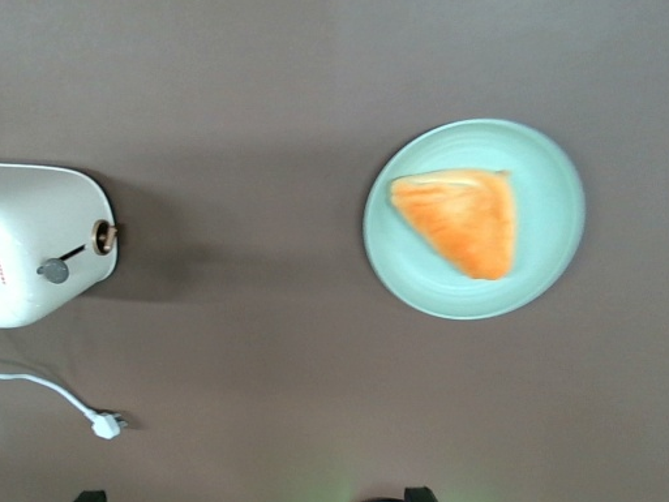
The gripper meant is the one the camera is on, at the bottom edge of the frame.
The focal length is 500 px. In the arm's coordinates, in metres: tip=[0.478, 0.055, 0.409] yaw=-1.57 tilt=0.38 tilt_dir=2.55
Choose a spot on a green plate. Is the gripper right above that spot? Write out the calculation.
Green plate: pixel (391, 265)
Spot straight below the gripper: (369, 200)
Error right in the picture: about 0.027 m
Error up in the picture: about -0.068 m
Picture right, in the arm's axes = (cos(yaw), sin(yaw)) = (cos(-1.57), sin(-1.57)) = (0.001, -1.000)
Picture up, in the arm's axes = (-sin(yaw), cos(yaw)) = (1.000, 0.001)
Move = error right * picture right + error up * picture up = 0.027 * (0.001, -1.000) + (-0.068) * (1.000, 0.001) = (-0.068, -0.027) m
Goal = tip + move = (0.478, 0.055) + (-0.068, -0.027) = (0.410, 0.028) m
Length of the move = sqrt((-0.068)^2 + (-0.027)^2) = 0.073 m
Lined up (within 0.02 m)? 0.073 >= 0.02, so no
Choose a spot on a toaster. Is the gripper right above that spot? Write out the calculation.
Toaster: pixel (14, 240)
Spot straight below the gripper: (369, 200)
Error right in the picture: about -0.295 m
Error up in the picture: about -0.010 m
Picture right, in the arm's axes = (cos(yaw), sin(yaw)) = (cos(-1.57), sin(-1.57)) = (0.001, -1.000)
Picture up, in the arm's axes = (-sin(yaw), cos(yaw)) = (1.000, 0.001)
Move = error right * picture right + error up * picture up = -0.295 * (0.001, -1.000) + (-0.010) * (1.000, 0.001) = (-0.010, 0.295) m
Goal = tip + move = (0.478, 0.055) + (-0.010, 0.295) = (0.468, 0.350) m
Length of the move = sqrt((-0.010)^2 + 0.295^2) = 0.295 m
Lined up (within 0.02 m)? 0.295 >= 0.02, so no
